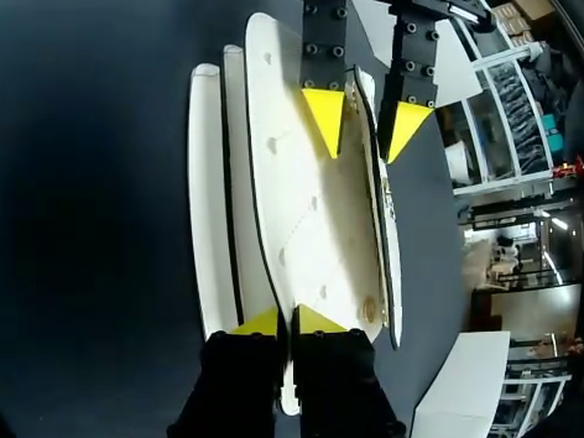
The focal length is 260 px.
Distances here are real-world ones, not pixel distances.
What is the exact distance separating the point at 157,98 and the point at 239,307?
0.13 meters

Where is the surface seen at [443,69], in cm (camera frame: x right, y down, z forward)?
(29.0, -27.8, 37.5)

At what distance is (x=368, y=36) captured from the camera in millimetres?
343

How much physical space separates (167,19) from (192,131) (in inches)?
3.73

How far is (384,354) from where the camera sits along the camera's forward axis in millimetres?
256

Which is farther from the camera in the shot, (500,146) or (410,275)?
(500,146)

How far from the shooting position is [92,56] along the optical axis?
95 mm

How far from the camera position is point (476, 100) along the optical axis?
2028 millimetres

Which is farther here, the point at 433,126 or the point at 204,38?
the point at 433,126

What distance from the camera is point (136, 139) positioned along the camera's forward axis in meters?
0.12

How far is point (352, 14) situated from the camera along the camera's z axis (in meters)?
0.33

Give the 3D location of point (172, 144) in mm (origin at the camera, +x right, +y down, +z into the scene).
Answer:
(-67, -41, 131)

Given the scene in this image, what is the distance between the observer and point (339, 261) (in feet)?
0.46

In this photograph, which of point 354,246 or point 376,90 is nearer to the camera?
point 354,246

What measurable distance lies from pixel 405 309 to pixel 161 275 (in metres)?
0.29

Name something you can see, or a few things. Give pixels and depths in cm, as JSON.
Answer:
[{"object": "bag", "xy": [306, 199], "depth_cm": 12.6}]

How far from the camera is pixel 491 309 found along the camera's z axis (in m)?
3.13

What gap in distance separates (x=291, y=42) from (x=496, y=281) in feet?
15.28
